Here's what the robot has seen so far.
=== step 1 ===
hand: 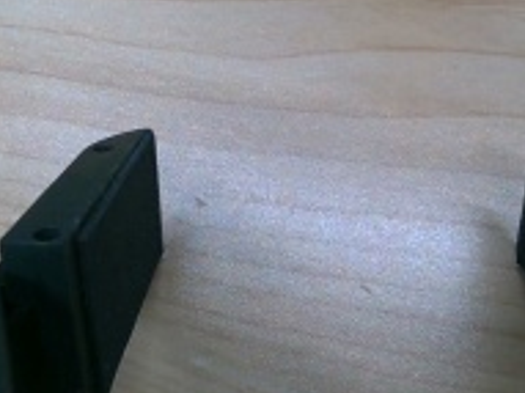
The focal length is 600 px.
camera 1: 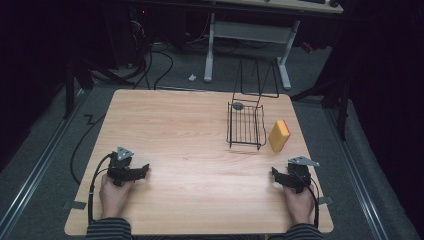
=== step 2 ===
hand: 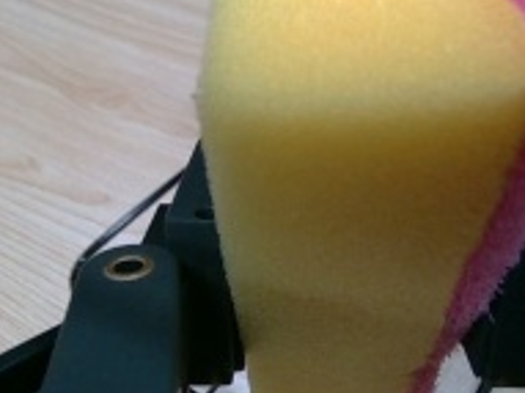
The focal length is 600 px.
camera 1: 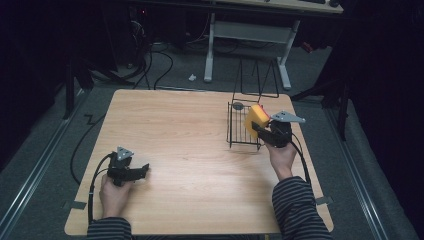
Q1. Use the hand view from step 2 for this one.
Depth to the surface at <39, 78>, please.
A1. about 35.5 cm

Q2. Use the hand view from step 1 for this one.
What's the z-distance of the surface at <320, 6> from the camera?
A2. about 13.1 cm

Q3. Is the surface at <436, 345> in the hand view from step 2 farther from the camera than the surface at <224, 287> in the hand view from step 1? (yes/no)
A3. no

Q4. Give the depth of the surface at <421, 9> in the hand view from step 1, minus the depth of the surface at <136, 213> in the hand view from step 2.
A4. -14.7 cm

